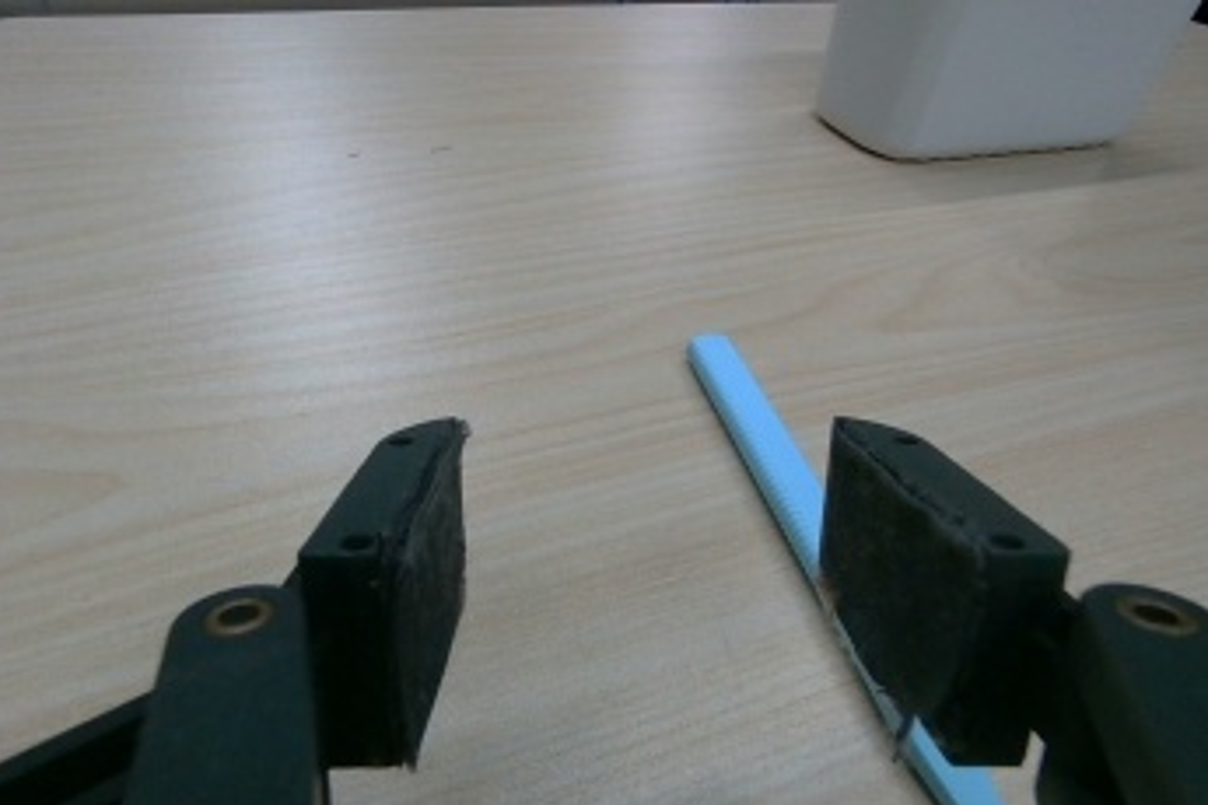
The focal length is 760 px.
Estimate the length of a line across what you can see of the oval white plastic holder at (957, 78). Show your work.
Actual size ≈ 14.1 cm
Edge pixels: (824, 78), (1153, 78)
Size in the image = 1153 - 824 = 329 px
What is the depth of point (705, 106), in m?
0.347
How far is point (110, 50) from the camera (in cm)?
33.0
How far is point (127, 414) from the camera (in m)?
0.167
